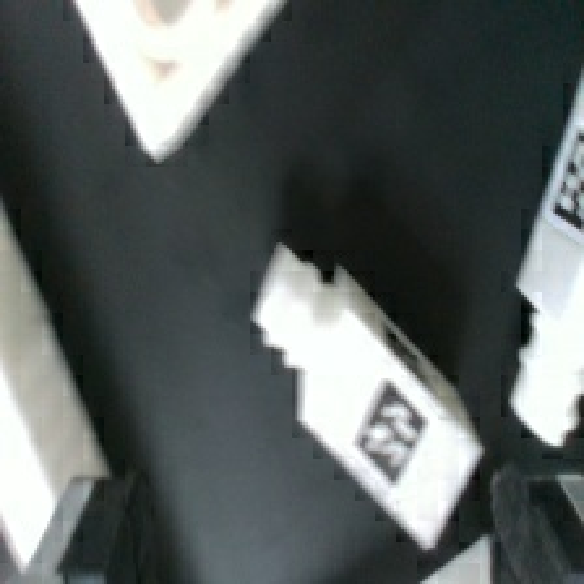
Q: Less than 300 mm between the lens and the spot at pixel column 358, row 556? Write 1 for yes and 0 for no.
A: 1
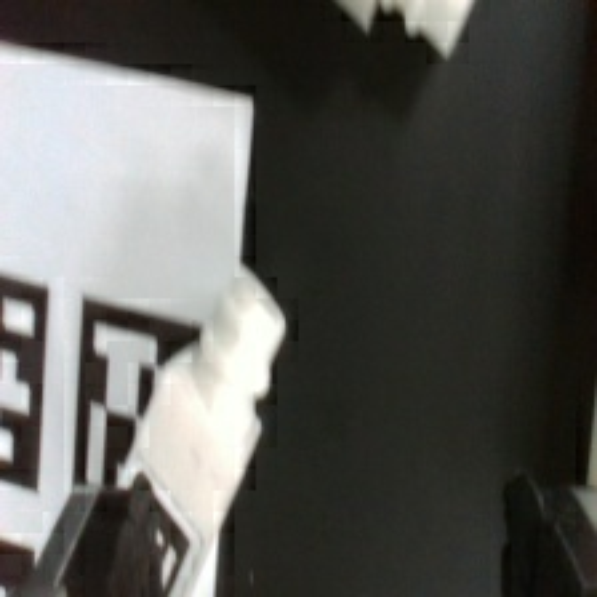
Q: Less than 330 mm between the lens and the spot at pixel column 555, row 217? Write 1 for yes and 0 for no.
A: 1
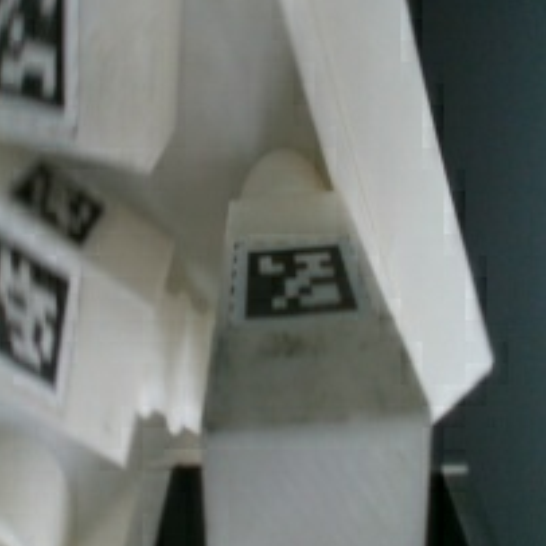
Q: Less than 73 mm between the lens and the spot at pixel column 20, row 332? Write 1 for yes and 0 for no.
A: 0
